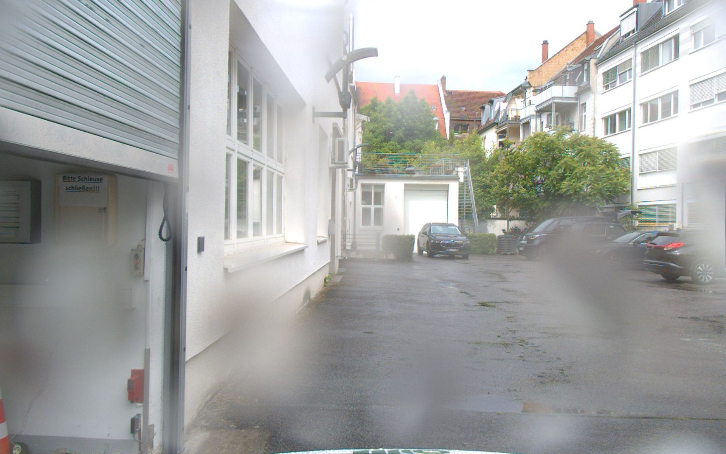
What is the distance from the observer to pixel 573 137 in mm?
40387

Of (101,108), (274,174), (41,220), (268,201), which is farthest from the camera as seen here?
(274,174)

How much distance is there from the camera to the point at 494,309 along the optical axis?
34.8ft

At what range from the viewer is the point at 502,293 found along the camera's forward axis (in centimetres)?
1315

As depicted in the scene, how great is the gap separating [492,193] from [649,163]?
31.7 feet

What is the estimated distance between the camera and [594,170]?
36.9m

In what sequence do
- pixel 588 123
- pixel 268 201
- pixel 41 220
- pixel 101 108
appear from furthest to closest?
pixel 588 123, pixel 268 201, pixel 41 220, pixel 101 108

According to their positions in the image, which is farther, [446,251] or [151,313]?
[446,251]

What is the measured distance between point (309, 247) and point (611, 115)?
3803 centimetres

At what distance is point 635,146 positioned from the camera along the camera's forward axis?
39187 millimetres

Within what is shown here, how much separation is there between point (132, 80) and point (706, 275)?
677 inches

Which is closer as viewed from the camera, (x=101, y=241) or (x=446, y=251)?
(x=101, y=241)

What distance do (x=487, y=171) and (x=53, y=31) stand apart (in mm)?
43628

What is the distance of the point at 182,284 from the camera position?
3839mm

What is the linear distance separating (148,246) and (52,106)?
5.26 feet

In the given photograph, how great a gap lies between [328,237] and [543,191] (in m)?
30.4

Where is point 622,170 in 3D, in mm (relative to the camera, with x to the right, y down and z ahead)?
(15473, -3041, 37176)

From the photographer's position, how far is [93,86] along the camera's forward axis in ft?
8.64

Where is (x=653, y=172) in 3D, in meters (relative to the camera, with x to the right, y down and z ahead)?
(17.40, -2.96, 37.26)

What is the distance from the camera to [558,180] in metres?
38.7

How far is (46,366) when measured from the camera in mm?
3794

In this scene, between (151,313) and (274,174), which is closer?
(151,313)

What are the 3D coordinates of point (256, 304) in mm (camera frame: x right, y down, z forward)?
(-1101, 762, 6008)
